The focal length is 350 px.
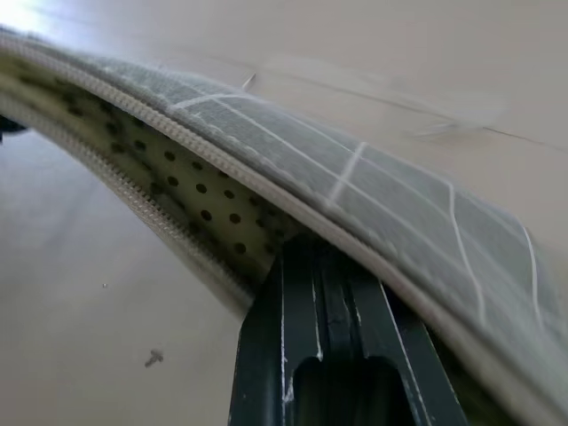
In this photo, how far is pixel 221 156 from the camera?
0.073 m

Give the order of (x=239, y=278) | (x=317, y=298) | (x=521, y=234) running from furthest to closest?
(x=521, y=234) → (x=239, y=278) → (x=317, y=298)

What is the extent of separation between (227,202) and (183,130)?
22mm

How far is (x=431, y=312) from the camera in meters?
0.062

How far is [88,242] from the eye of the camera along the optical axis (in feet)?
0.693

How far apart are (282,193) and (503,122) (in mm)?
213

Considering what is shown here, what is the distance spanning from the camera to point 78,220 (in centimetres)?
22.4

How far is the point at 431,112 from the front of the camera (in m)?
0.234

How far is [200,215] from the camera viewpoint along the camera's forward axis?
91mm

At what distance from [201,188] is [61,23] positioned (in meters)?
0.473

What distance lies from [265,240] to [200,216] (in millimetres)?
19

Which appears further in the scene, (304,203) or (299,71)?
(299,71)

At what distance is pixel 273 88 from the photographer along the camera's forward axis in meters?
0.276

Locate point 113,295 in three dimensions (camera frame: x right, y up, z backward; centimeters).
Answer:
(-8.9, -4.5, -18.6)

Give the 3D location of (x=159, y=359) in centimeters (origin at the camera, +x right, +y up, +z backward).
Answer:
(-5.6, -6.9, -16.2)

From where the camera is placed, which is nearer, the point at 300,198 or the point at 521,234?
the point at 300,198

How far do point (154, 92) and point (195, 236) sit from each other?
0.118 feet

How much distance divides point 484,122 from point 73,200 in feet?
0.909

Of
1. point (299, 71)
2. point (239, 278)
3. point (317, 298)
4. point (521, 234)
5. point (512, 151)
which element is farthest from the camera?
point (299, 71)

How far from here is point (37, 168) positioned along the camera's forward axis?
262 mm

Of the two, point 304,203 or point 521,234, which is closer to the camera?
point 304,203

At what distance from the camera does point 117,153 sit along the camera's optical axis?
0.290ft

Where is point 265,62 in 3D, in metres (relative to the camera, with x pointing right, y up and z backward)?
(-0.011, 0.129, -0.300)
